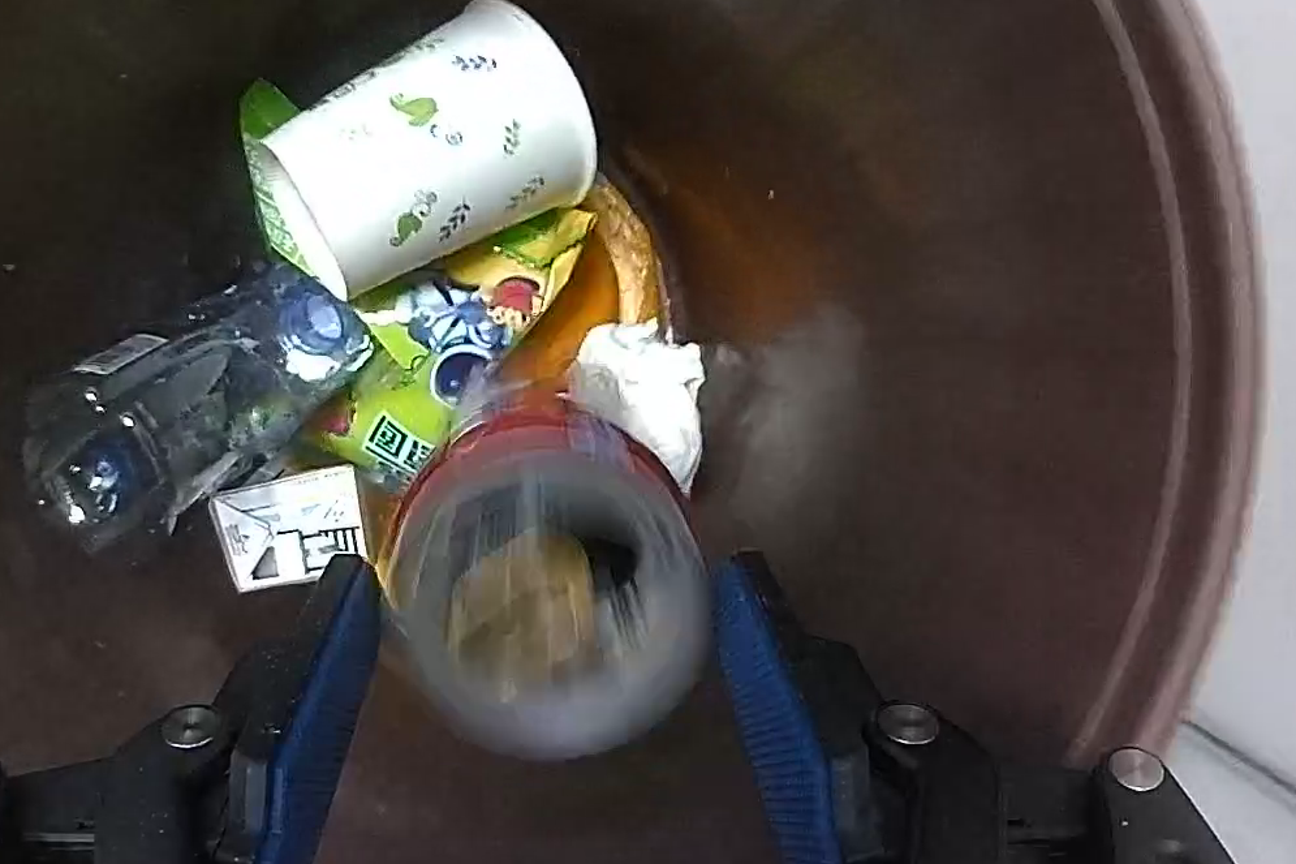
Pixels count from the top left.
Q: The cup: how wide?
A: 5.9 centimeters
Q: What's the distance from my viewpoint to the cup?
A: 21.3 centimeters
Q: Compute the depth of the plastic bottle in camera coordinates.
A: 21.1 centimeters
